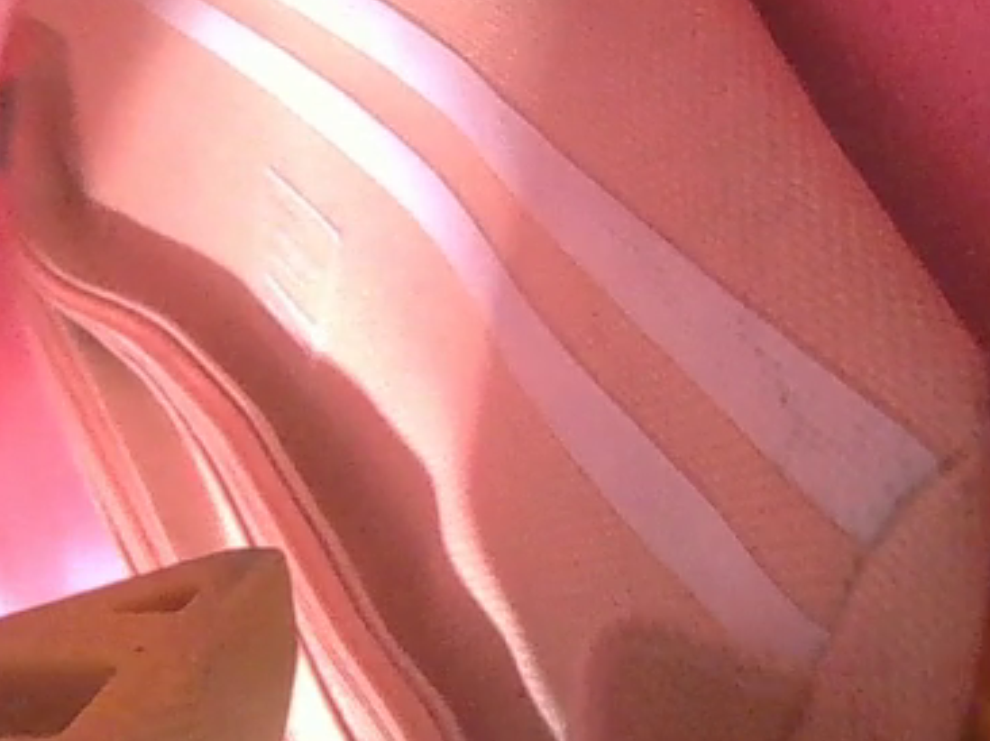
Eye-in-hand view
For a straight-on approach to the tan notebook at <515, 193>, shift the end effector 5 millimeters left and 36 millimeters up.
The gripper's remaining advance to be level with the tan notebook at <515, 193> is 8 millimeters.
